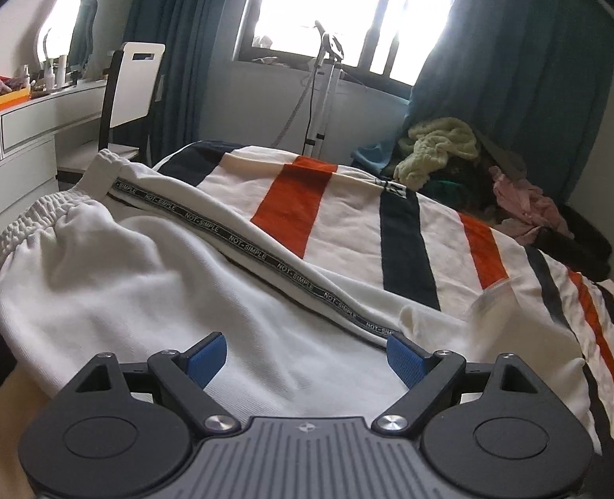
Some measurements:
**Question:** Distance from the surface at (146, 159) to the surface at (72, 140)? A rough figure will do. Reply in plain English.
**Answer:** Straight-line distance, the surface at (72, 140) to the surface at (146, 159): 50 cm.

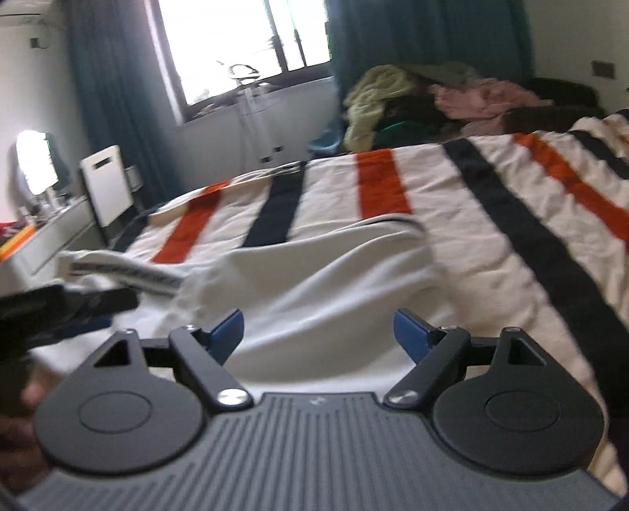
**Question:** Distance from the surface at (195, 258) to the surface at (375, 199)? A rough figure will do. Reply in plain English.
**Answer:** Straight-line distance, the surface at (375, 199) to the surface at (195, 258): 36 cm.

